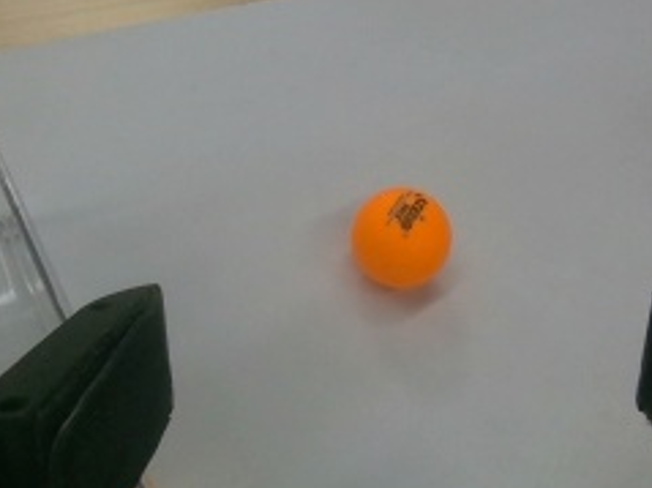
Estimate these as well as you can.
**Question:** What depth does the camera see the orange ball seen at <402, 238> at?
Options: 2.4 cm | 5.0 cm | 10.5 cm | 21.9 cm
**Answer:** 21.9 cm

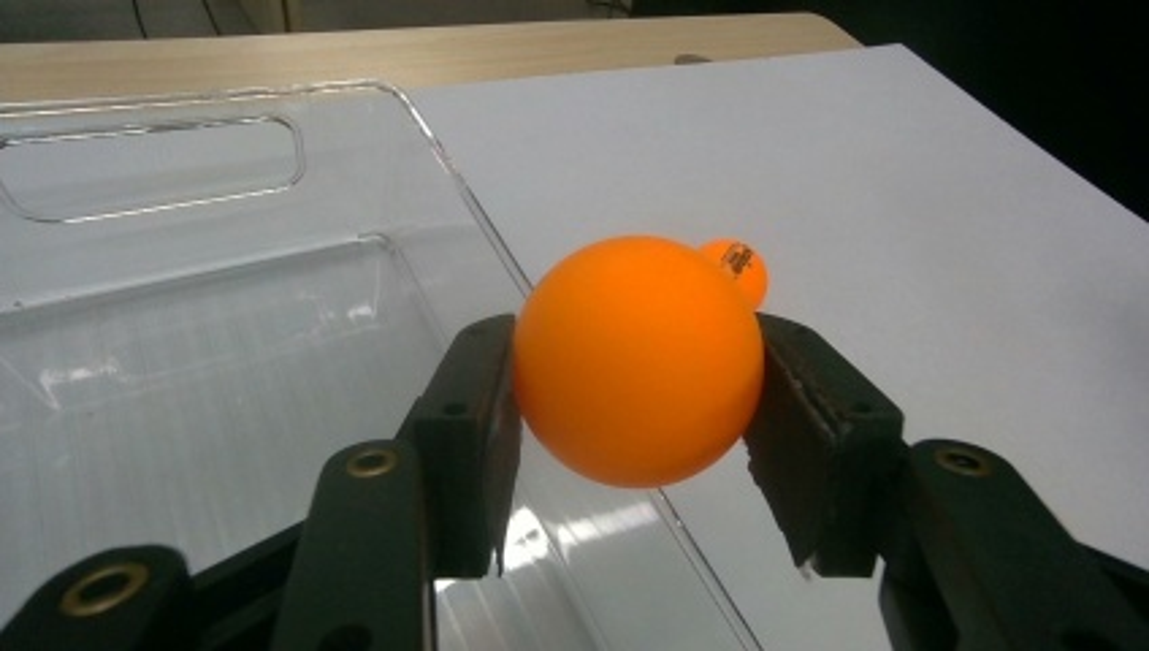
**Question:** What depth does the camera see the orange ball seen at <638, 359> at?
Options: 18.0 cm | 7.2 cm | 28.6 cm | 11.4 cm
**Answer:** 7.2 cm

